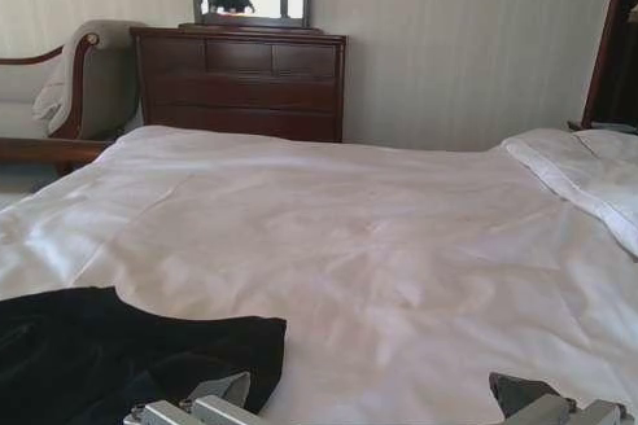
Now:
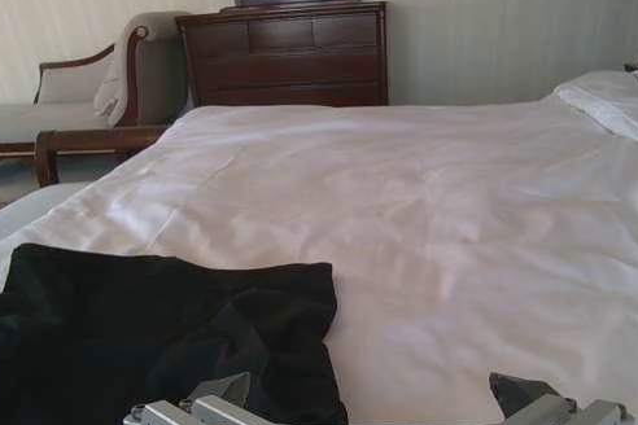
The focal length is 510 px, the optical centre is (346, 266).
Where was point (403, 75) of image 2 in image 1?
[359, 109]
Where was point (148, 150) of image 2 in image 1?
[82, 171]
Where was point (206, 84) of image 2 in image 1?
[158, 99]
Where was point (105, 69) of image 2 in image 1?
[50, 71]
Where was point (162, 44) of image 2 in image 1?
[114, 53]
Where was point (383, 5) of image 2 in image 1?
[343, 39]
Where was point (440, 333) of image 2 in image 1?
[373, 412]
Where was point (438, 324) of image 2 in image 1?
[372, 401]
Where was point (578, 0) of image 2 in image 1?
[528, 55]
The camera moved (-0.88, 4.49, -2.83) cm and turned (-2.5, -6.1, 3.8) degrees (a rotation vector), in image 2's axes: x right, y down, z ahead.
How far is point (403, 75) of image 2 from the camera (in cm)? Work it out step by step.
Same point in image 1: (359, 109)
Lens distortion: small
Without the rotation = (359, 109) rotated by (2.5, 6.1, -3.8) degrees = (403, 81)
Shift in y = 81 − 75 = 6 px, too small to triangulate
Depth by eye ≈ 328.6 cm
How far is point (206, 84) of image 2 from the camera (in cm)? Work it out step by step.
Same point in image 1: (158, 99)
Lens distortion: small
Without the rotation = (158, 99) rotated by (2.5, 6.1, -3.8) degrees = (204, 91)
Shift in y = 91 − 84 = 7 px, too small to triangulate
Depth by eye ≈ 293.3 cm
